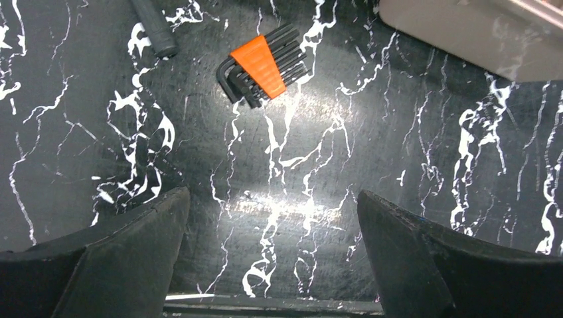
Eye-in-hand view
gripper approach offset of the black handle seen at (153,20) (centimeters) = 13.3
fingertip-to-black handle seen at (153,20) lateral offset (centimeters; count right as positive) = -8.8
